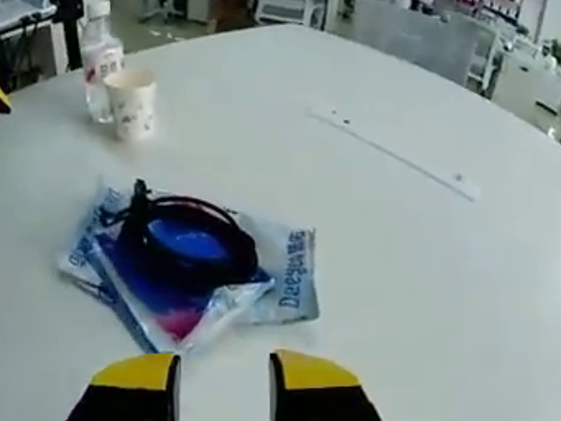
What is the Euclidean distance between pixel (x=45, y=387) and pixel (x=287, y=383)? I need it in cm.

19.8 cm

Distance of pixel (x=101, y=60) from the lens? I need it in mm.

380 mm

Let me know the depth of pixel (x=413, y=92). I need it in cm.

74.5 cm

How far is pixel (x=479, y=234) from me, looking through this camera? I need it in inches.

15.3 in

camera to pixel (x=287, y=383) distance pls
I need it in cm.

9.1 cm

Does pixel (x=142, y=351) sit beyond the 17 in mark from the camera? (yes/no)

no

